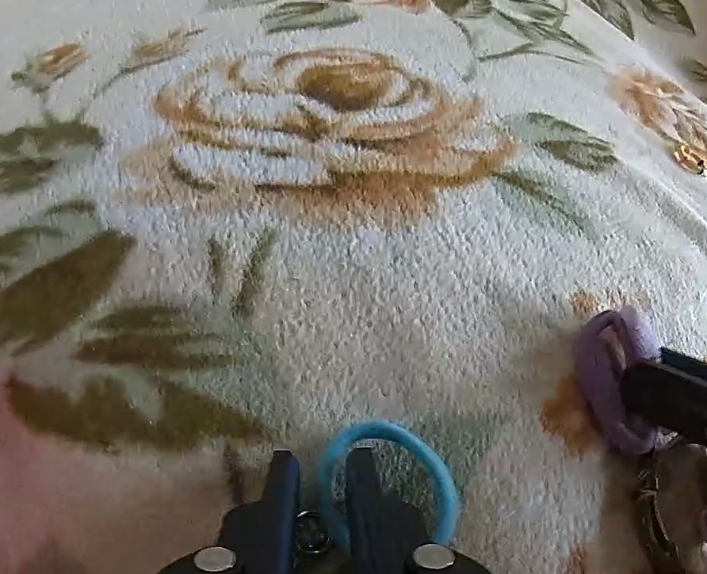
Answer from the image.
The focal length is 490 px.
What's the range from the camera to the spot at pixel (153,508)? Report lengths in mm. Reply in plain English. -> The estimated depth of the spot at pixel (153,508) from the camera is 110 mm.
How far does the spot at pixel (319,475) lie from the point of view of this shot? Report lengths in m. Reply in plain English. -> The distance from the camera to the spot at pixel (319,475) is 0.122 m.
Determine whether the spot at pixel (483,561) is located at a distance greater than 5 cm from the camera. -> yes
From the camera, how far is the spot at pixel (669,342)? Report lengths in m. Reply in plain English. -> The spot at pixel (669,342) appears at a camera distance of 0.168 m.
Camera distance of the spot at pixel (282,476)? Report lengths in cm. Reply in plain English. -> The spot at pixel (282,476) is at a depth of 10.4 cm.
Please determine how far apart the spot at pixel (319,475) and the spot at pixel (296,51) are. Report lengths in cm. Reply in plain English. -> In the real scene, the spot at pixel (319,475) and the spot at pixel (296,51) are separated by 18.9 cm, point to point.
